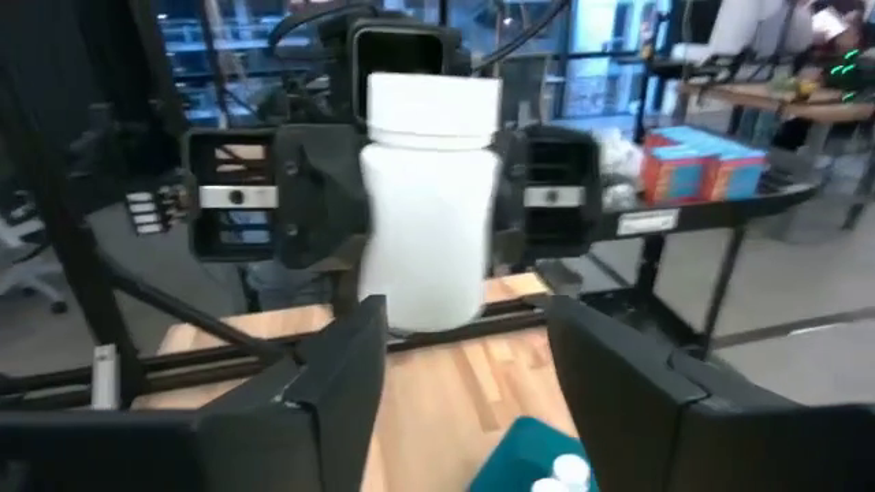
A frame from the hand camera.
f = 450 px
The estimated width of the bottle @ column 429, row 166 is 33 mm.
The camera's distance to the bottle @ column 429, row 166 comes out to 111 mm.
